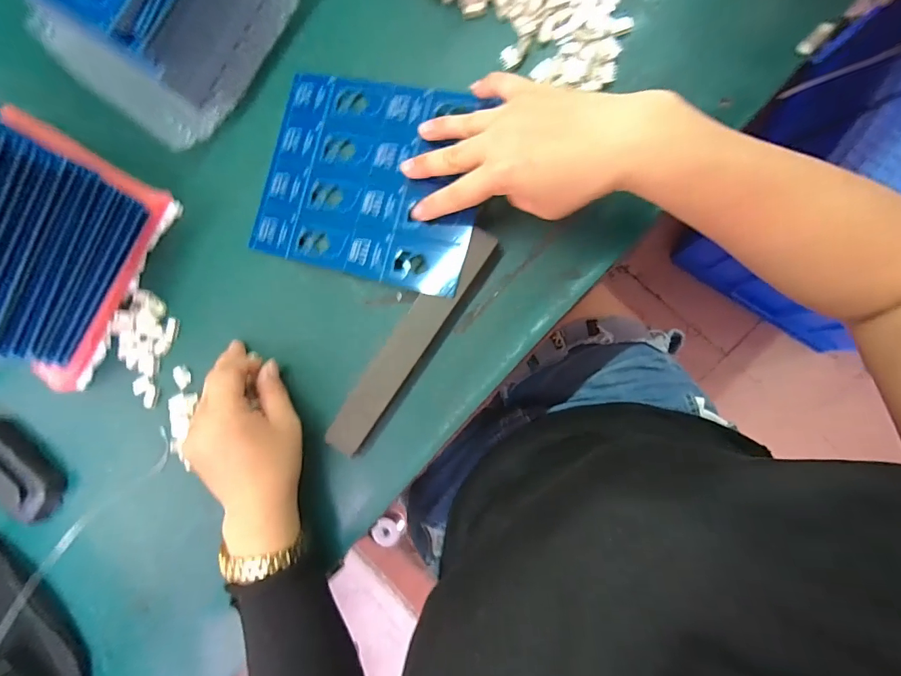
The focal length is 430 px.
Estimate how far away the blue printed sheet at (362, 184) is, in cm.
35.5
